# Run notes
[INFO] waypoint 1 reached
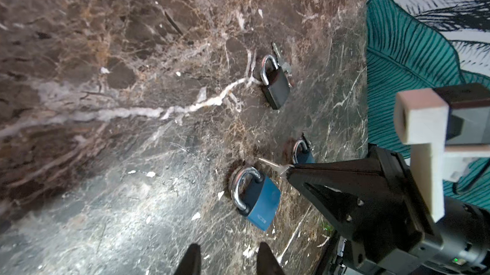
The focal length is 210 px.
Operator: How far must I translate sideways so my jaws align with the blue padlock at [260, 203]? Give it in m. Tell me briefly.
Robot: 0.035m to the right, approximately.
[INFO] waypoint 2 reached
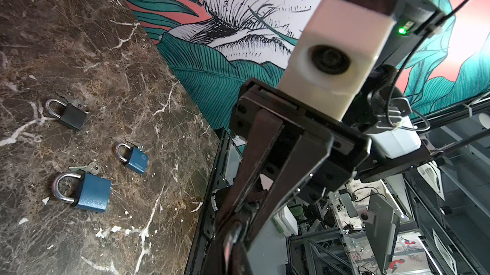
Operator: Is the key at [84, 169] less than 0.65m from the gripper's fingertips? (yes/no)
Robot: Yes.
